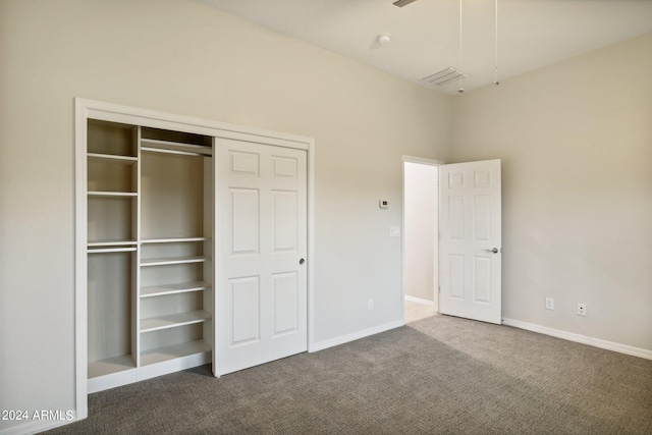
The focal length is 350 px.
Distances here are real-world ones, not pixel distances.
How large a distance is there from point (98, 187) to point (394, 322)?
344 centimetres

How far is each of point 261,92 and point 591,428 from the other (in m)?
3.53

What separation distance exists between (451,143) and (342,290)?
2770mm

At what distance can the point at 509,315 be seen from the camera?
4.35m

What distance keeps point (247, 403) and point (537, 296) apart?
11.5 feet

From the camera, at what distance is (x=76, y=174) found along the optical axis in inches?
91.0

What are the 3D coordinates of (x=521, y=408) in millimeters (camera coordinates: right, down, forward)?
(1382, 1349, 2455)

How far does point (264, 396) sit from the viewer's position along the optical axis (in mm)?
2621

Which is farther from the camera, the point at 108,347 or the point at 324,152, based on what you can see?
the point at 324,152

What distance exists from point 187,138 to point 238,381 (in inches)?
88.8

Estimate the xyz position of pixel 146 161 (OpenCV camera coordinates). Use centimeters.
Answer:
(-163, -51, 314)

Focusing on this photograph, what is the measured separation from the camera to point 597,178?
3.64m

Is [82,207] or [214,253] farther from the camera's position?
[214,253]

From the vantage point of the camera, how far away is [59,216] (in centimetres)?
227

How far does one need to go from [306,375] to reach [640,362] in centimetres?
314

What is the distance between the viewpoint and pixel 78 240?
7.63 ft

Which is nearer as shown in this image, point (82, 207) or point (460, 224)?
point (82, 207)

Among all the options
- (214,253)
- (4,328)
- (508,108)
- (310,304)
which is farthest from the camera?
(508,108)

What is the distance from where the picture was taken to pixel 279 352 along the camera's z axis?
330cm

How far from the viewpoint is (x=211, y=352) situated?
10.5 feet

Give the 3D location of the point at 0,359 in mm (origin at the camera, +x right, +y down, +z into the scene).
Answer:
(-1964, 854, 2092)

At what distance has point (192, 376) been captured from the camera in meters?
2.94

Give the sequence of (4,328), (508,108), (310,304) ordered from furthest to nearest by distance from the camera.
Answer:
(508,108)
(310,304)
(4,328)
